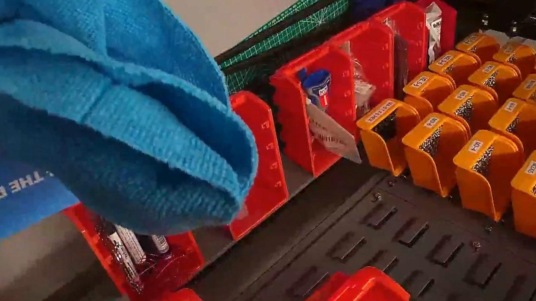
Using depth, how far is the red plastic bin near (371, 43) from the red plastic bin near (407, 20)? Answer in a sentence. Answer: Measured in 3D, the distance from the red plastic bin near (371, 43) to the red plastic bin near (407, 20) is 0.096 metres.
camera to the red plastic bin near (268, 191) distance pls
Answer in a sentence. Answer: The camera is separated from the red plastic bin near (268, 191) by 0.568 metres.
